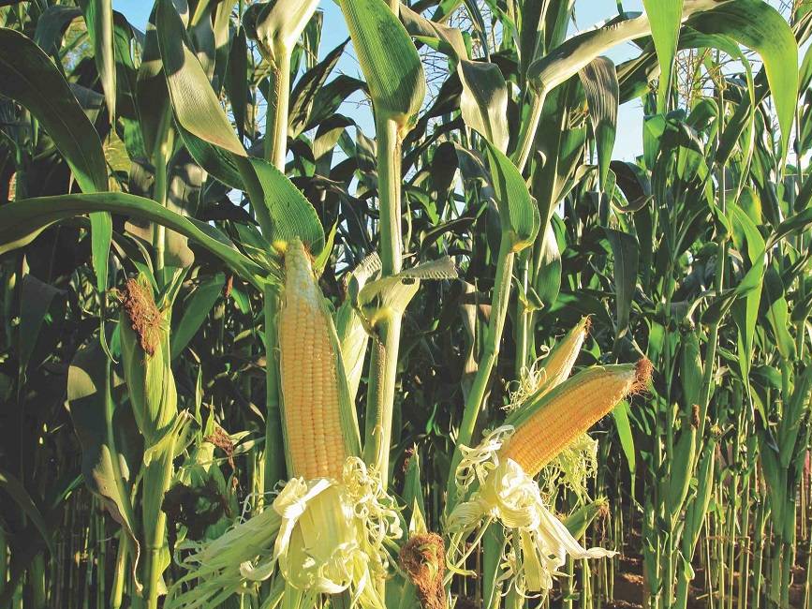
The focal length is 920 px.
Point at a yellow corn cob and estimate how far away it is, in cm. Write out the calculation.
Position in the image: (310, 372)
Edges: (296, 242), (319, 476)
Span in the image = √((319 − 296)² + (476 − 242)²) = 235 px
Real span ≈ 15.6 cm
Depth = focal length × real span / span in the image = 920 × 15.6 / 235 = 61.1 cm
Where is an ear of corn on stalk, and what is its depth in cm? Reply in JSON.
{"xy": [311, 503], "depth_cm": 62.3}
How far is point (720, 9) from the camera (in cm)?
79.1
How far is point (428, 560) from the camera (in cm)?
62.9
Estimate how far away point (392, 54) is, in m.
0.63
